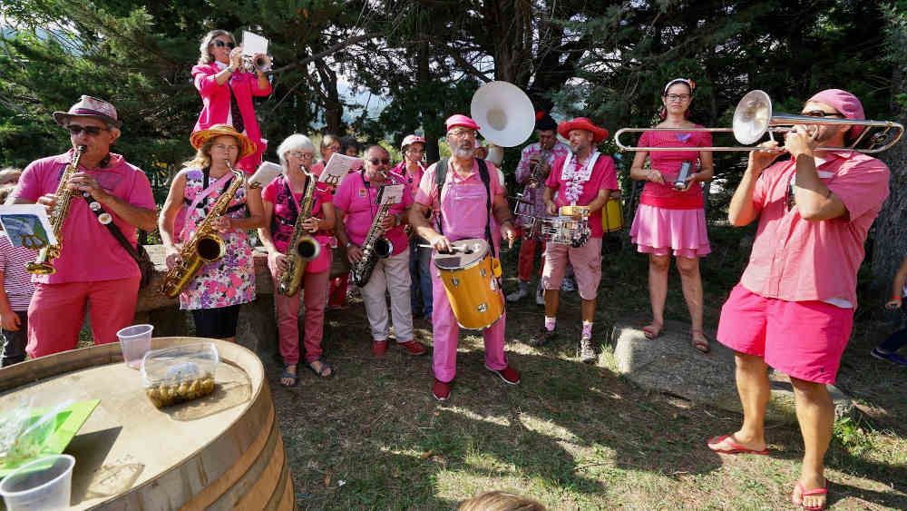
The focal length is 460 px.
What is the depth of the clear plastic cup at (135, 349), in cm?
172.6
